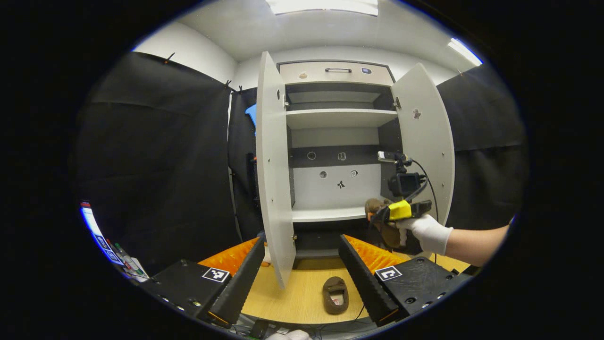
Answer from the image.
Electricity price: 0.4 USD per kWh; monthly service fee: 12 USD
what is distance of pixel (218, 122) to the camera
(Unit: centimeters)
~110.7 cm.
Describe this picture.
A fisheye view from a gripper shows a white cabinet with its doors open, a brown shoe in front of it, and a gloved hand at the right by another gripper.
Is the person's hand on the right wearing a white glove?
Yes, it is.
Tell me the distance between the camera and the point at pixel (337, 72). (Unit: centimeters)
~47.8 cm.
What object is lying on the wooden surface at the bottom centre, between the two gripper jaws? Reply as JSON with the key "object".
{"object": "brown shoe"}
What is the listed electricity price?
0.4 USD per kWh
